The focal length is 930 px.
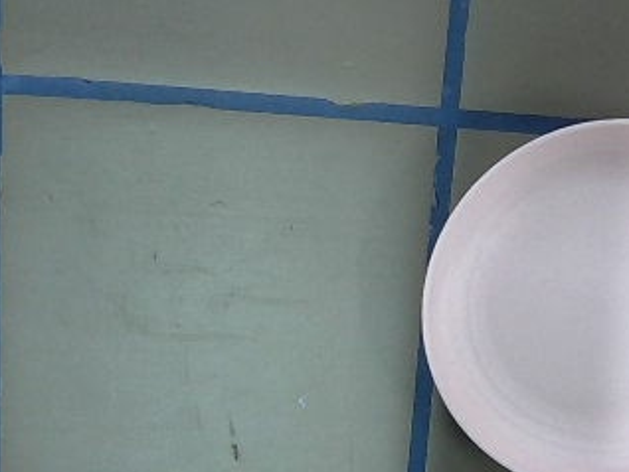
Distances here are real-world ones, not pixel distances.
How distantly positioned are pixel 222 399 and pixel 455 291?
14.3 centimetres

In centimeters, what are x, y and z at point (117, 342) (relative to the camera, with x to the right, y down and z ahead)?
(-10.7, 5.9, 51.4)

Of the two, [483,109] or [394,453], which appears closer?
[483,109]

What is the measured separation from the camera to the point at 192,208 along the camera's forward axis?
1.638 ft

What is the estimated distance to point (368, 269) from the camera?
19.49 inches

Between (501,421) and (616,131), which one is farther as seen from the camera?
(501,421)

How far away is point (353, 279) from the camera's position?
0.50 meters

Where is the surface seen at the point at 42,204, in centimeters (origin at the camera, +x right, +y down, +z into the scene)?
(-14.4, -1.6, 50.6)

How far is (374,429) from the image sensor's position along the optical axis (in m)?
0.51

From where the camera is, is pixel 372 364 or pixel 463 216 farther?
pixel 372 364

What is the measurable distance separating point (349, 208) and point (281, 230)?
38 millimetres

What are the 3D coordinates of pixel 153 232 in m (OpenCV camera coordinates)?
(-0.085, -0.002, 0.503)

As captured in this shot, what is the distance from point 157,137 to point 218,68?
0.05 meters

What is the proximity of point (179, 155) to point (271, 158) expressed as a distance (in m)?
0.05

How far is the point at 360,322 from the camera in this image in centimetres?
50.0

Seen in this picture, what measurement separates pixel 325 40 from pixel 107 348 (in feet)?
0.67

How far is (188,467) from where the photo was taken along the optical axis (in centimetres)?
52.0

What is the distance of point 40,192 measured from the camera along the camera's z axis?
0.51 m

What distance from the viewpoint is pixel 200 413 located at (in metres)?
0.52

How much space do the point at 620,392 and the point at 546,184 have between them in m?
0.12

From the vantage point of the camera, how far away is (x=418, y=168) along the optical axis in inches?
19.10
